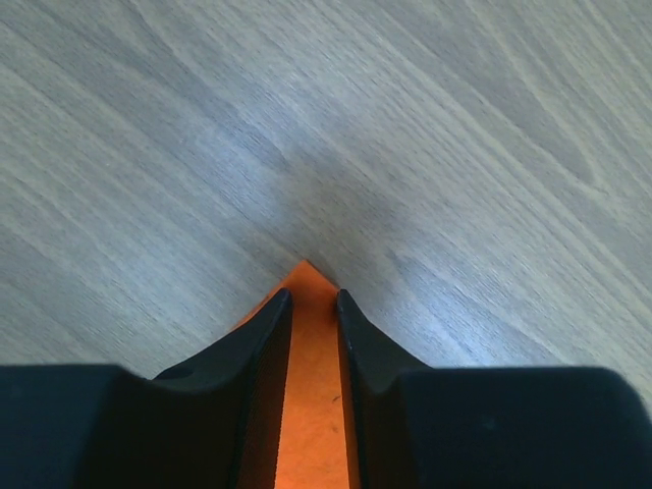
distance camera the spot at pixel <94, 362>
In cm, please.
15.6 cm.
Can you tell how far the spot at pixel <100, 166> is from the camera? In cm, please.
14.4 cm.
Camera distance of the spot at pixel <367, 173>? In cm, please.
14.7 cm.
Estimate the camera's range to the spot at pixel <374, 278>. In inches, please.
6.1 in.
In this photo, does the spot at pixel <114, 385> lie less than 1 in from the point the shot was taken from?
No.
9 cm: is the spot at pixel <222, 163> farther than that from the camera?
Yes.
